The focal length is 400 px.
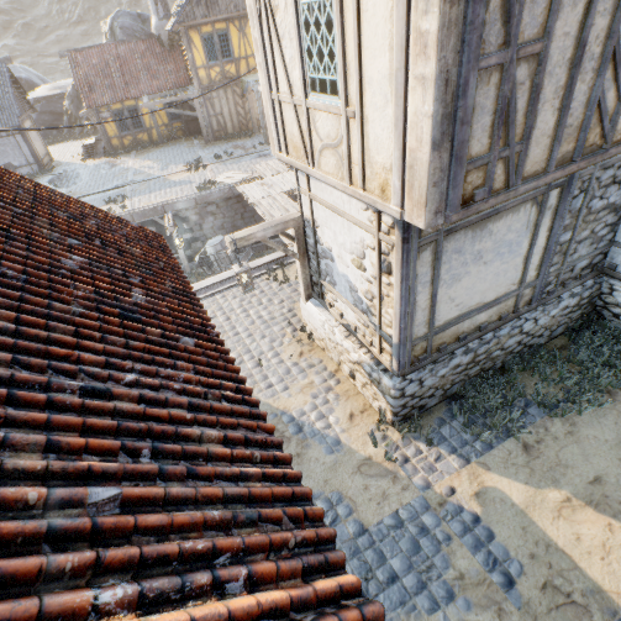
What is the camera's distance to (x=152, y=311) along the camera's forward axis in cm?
455

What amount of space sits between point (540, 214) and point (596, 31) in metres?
2.56

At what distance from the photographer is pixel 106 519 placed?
2.03m

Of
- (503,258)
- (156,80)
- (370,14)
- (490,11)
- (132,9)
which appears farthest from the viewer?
(132,9)

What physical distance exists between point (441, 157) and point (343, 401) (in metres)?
4.97

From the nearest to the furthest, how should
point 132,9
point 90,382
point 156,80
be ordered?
point 90,382 → point 156,80 → point 132,9

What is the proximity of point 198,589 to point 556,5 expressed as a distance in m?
5.26

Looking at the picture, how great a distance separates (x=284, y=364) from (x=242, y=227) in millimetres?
11705

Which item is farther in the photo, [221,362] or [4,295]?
[221,362]

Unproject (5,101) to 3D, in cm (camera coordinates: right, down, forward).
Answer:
(-1776, -1210, 2183)

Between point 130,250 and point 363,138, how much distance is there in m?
3.76

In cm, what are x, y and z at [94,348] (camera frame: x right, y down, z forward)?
(-186, 33, 325)

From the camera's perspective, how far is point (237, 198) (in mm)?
18155

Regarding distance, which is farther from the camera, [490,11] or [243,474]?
[490,11]

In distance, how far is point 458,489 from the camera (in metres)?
6.18

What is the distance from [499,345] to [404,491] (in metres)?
3.16

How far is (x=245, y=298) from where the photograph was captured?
10.8 meters

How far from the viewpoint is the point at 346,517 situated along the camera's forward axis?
5987 mm

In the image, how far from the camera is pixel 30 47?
5977 centimetres

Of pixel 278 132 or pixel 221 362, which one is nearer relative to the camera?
pixel 221 362

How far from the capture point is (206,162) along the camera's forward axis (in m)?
21.2

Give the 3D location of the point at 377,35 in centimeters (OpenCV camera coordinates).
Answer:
(63, -267, 393)

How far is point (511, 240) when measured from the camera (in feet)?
20.7
